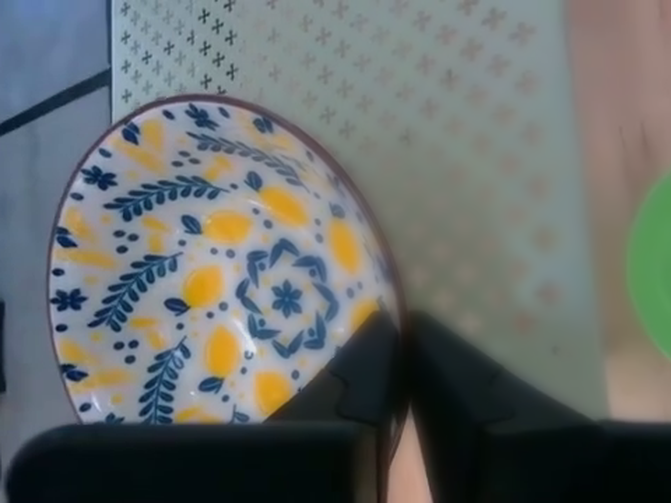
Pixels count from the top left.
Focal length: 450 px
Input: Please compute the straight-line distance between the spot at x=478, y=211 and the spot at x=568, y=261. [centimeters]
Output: about 3.0 cm
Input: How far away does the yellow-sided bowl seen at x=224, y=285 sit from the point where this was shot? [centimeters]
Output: about 15.8 cm
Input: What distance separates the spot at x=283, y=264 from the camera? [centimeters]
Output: about 14.8 cm
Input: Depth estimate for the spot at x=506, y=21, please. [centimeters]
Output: about 13.9 cm
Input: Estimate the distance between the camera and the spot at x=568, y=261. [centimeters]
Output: about 12.6 cm
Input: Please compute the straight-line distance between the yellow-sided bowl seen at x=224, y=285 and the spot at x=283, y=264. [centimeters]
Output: about 2.5 cm
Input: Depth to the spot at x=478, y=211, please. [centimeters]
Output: about 14.0 cm
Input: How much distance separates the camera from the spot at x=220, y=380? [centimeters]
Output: about 15.3 cm
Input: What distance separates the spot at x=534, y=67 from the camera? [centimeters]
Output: about 13.3 cm
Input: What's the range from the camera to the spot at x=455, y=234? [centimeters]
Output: about 14.4 cm
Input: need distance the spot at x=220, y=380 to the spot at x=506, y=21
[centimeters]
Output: about 14.8 cm
